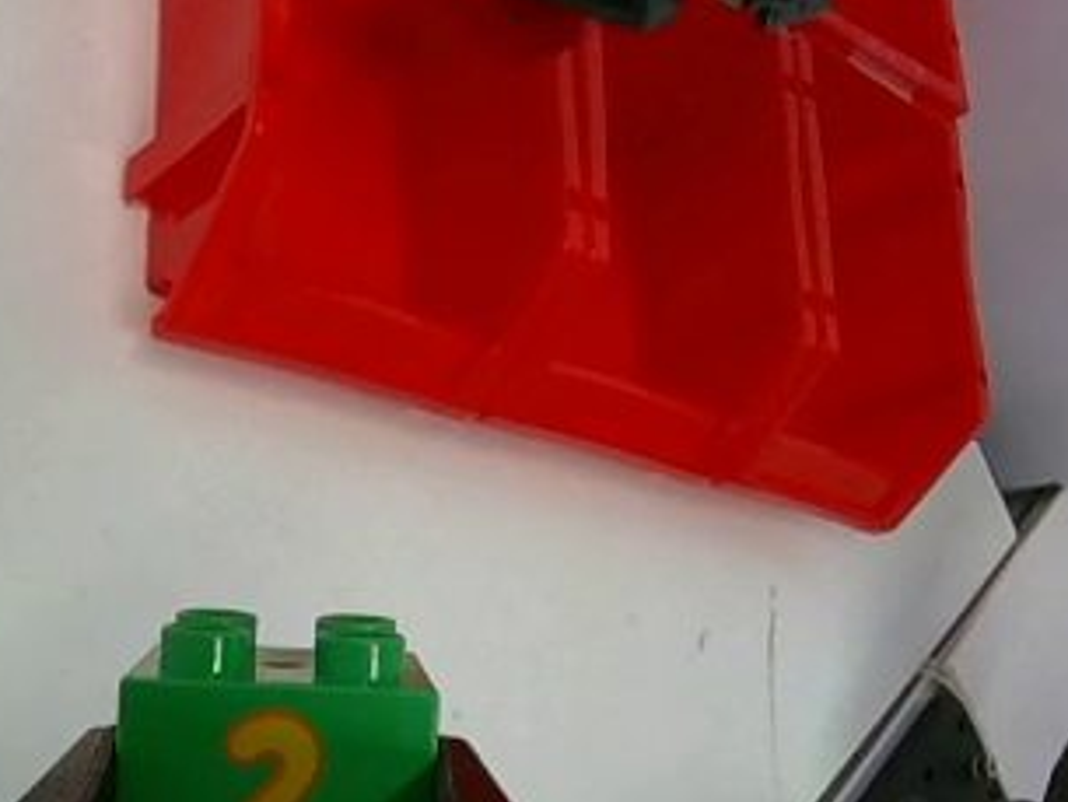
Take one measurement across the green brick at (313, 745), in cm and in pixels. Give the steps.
True span ≈ 3.2 cm
Edges: (117, 736), (435, 751)
Span in the image = sqrt((435 - 117)^2 + (751 - 736)^2) = 318 px
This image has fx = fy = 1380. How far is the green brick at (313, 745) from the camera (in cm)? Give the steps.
Distance from the camera = focal length * true span / span in the image = 1380 * 3.2 / 318 = 13.9 cm
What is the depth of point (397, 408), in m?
0.47
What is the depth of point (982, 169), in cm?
68.9
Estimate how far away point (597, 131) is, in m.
0.43
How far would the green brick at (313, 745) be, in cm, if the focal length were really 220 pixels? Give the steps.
Distance from the camera = focal length * true span / span in the image = 220 * 3.2 / 318 = 2.2 cm
